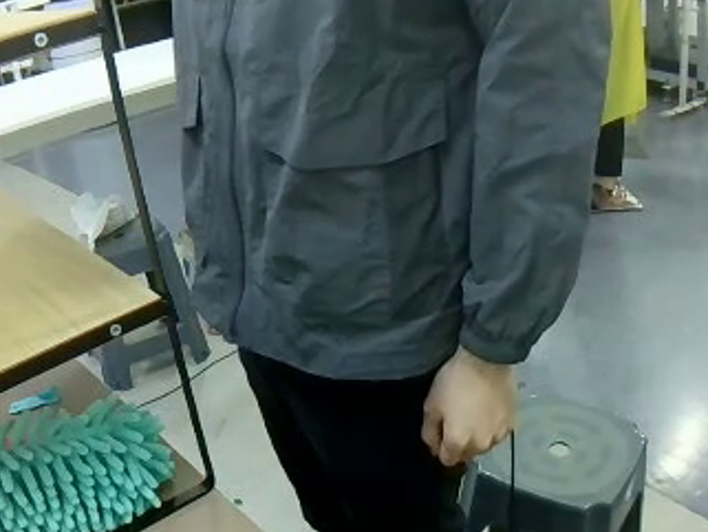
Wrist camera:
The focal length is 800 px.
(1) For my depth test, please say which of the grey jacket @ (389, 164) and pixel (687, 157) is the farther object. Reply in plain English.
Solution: Pixel (687, 157) is the farther one.
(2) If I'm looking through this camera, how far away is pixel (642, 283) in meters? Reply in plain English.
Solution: 2.5 metres.
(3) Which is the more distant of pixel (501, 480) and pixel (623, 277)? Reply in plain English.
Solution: Probably pixel (623, 277).
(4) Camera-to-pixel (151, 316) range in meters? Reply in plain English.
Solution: 0.5 metres, roughly.
